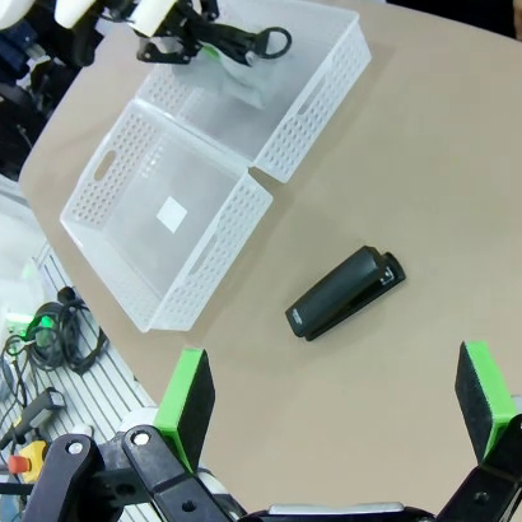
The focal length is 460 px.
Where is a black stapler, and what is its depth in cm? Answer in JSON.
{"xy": [368, 274], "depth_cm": 41.7}
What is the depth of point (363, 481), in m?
0.393
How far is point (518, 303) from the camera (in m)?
0.388
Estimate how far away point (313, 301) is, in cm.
43.3
